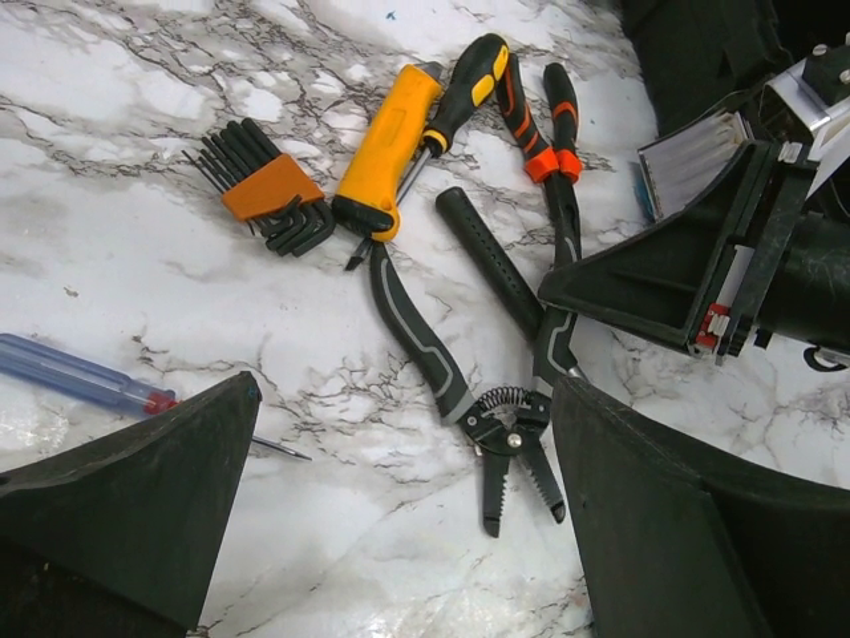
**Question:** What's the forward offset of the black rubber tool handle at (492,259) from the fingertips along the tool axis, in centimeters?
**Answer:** 14.3 centimetres

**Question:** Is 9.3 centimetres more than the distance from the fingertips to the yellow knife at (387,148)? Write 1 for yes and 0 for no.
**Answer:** 0

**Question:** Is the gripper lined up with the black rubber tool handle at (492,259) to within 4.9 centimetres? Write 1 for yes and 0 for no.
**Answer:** 0

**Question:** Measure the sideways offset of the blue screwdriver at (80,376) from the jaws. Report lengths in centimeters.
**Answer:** 13.2 centimetres left

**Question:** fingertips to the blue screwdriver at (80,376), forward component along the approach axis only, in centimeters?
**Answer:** 3.4 centimetres

